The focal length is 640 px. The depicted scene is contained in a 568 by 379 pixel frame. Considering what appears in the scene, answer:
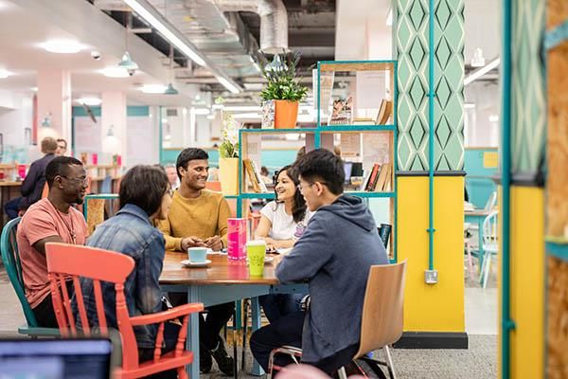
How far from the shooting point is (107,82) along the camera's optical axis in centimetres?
1259

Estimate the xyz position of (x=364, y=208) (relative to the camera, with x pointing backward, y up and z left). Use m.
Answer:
(-2.64, -0.08, -0.33)

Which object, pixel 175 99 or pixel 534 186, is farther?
pixel 175 99

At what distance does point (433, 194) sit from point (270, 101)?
1281 mm

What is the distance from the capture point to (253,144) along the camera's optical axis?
4.59m

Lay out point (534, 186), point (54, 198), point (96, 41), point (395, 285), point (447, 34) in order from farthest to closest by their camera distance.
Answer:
point (96, 41) > point (447, 34) > point (54, 198) > point (395, 285) > point (534, 186)

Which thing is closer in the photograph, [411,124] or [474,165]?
[411,124]

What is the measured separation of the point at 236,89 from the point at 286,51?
525 cm

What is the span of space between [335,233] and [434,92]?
2.22 metres

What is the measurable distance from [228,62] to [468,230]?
6354 mm

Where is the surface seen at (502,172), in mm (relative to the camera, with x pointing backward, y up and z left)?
(-1873, 48, -634)

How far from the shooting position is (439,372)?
12.8ft

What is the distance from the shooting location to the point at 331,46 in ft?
47.0

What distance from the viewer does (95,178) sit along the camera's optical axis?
39.1ft

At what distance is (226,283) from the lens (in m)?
2.69

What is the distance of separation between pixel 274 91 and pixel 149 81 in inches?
339

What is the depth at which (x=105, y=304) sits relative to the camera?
7.84 feet

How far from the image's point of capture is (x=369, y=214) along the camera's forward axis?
2.64 meters

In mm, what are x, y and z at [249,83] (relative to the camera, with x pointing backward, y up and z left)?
(-17188, 2813, 921)

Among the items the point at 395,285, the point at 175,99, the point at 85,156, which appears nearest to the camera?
the point at 395,285

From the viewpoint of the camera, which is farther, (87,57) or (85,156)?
(85,156)

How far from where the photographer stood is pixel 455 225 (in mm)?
4438

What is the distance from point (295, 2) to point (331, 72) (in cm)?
736
